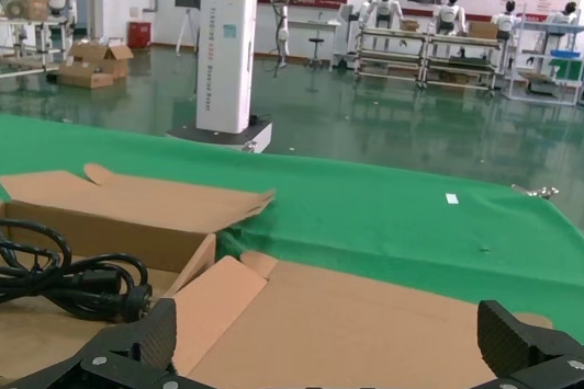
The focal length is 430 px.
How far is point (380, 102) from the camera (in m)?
4.894
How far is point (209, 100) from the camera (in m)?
2.611
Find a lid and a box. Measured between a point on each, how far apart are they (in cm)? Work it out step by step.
Lid: pixel (156, 203), depth: about 56.4 cm
Box: pixel (26, 6), depth: about 446.5 cm
Difference in the image plane: about 298.2 cm
Depth difference = 446.5 - 56.4 = 390.1 cm
Distance = sqrt(difference in the image plane^2 + depth difference^2) = sqrt(298.2^2 + 390.1^2) = 491.0 cm
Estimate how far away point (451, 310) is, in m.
0.423
